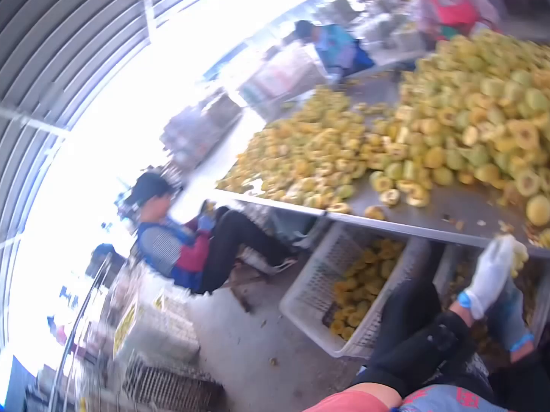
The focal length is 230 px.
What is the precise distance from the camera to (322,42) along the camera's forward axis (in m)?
1.43

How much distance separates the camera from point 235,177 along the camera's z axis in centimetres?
154.3

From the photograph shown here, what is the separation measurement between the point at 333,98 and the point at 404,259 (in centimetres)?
108.3

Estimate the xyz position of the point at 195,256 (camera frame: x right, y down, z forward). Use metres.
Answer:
(-0.396, 0.254, 1.098)

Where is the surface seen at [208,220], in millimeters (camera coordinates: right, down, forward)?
(-377, 83, 1285)

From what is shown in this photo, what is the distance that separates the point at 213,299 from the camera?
5.570ft

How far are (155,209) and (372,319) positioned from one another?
40.16 inches

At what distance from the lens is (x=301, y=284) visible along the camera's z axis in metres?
0.87

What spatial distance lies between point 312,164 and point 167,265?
83.9 cm

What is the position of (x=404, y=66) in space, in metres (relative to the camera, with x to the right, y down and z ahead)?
(0.745, -0.816, 1.027)

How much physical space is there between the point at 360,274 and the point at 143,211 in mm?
1056

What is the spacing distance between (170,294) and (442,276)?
2.52 meters

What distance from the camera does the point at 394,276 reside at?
2.056ft

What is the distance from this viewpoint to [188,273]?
1.08m

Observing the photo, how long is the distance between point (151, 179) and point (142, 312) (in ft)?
3.41

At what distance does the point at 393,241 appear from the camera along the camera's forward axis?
94.3cm

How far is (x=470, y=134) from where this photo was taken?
1.411 ft

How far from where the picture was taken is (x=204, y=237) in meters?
1.21
